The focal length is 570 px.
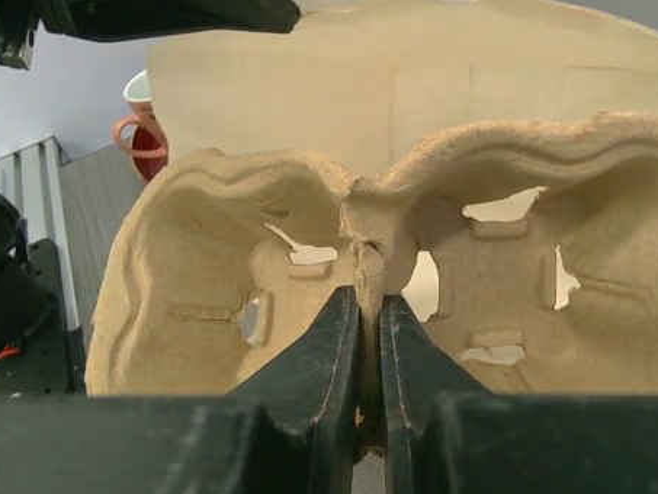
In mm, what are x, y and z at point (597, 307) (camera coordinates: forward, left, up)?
(161, -79, -18)

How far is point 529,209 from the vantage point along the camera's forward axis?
16.2 centimetres

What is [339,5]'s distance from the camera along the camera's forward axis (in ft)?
0.875

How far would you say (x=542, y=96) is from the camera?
0.249 meters

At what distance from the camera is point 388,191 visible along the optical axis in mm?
127

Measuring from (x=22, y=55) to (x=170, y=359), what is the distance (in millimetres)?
111

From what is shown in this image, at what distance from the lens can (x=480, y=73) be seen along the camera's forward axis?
257 millimetres

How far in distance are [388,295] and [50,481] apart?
0.354 feet

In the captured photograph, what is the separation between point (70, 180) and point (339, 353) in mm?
621

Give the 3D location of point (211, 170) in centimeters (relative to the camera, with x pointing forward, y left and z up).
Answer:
(16.5, 3.3, 2.2)

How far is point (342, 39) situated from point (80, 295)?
35.2 cm

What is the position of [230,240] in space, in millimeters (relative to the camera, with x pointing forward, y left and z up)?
(193, 33, 2)

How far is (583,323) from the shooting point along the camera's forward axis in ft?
0.544

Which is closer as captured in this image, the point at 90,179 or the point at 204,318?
the point at 204,318

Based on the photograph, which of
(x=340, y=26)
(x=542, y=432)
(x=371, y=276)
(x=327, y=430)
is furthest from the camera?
(x=340, y=26)

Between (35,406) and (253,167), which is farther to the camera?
(253,167)

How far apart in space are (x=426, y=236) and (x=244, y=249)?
68 mm

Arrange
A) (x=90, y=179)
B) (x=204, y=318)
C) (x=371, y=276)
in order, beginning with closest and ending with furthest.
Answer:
1. (x=371, y=276)
2. (x=204, y=318)
3. (x=90, y=179)

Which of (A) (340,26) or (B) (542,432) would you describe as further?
(A) (340,26)

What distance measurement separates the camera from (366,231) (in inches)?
5.15

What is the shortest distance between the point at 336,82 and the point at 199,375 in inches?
6.14

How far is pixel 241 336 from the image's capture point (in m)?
0.199

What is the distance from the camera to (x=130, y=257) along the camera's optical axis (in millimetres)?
184
